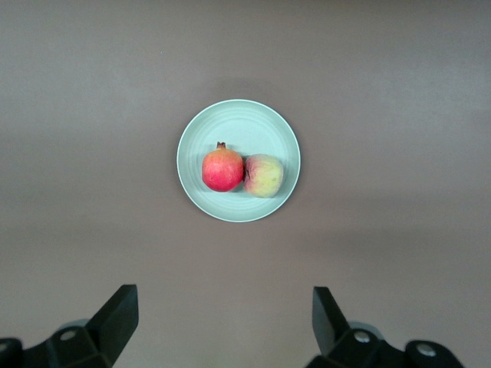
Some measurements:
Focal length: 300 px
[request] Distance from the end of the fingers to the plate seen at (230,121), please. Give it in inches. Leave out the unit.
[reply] 16.7
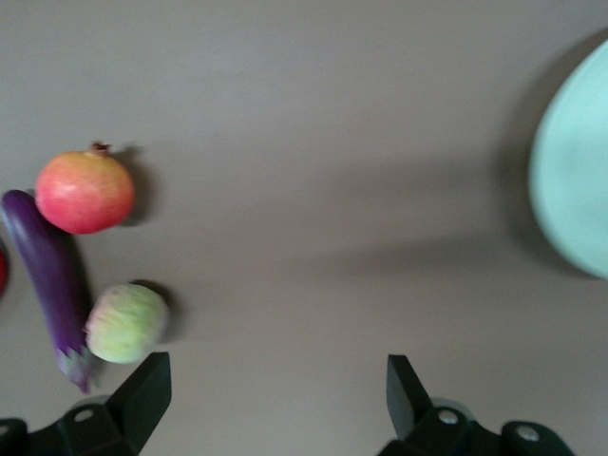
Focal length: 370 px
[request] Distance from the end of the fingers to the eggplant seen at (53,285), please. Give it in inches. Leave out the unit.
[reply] 13.0
